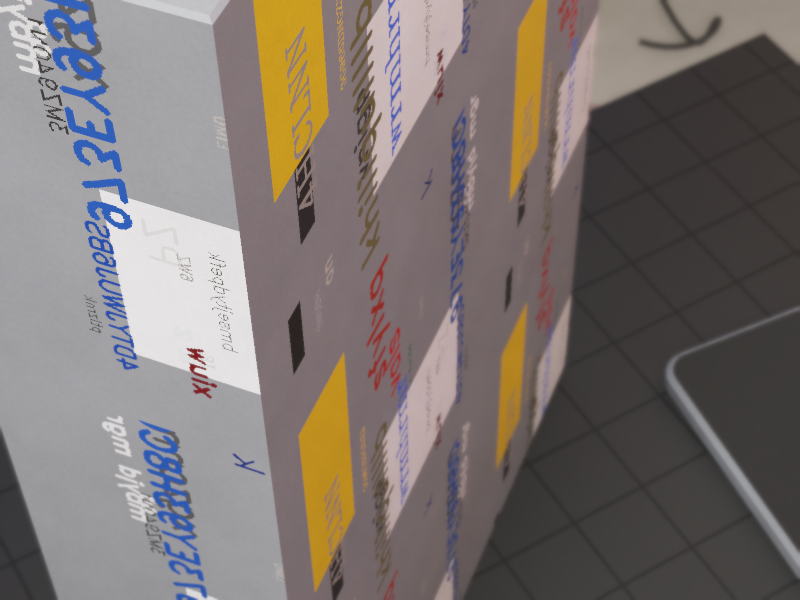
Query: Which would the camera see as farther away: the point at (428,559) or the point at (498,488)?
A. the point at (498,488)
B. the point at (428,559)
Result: A.
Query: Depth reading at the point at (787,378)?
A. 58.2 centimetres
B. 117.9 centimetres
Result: A.
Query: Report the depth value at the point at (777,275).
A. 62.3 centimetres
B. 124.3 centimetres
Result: A.
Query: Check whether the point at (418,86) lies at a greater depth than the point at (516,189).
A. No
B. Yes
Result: A.
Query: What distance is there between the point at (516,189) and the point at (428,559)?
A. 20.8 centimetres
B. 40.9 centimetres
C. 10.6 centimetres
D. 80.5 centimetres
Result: C.
